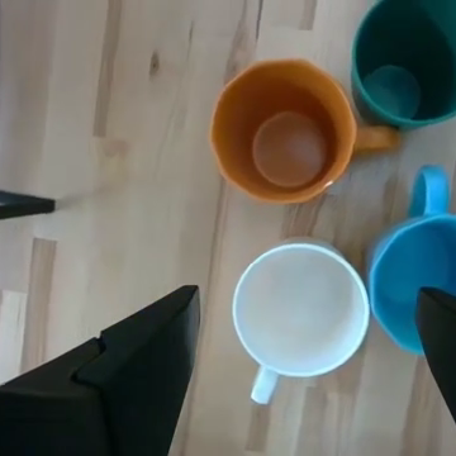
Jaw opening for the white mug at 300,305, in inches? 3.4 in
